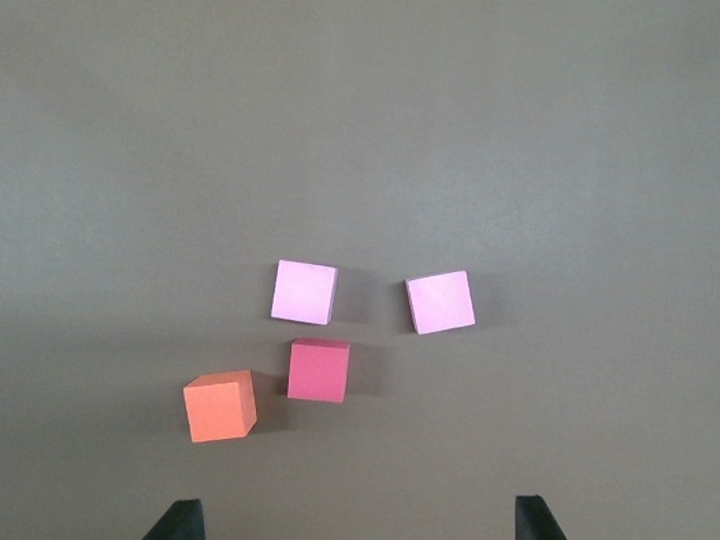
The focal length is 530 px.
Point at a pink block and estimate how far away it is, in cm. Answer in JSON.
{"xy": [318, 361], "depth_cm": 56.9}
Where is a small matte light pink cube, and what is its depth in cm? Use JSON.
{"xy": [440, 300], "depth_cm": 56.6}
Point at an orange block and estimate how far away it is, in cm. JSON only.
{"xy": [221, 399], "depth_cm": 56.7}
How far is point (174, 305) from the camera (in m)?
0.621
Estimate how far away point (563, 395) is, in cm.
64.0
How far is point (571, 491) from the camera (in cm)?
65.2
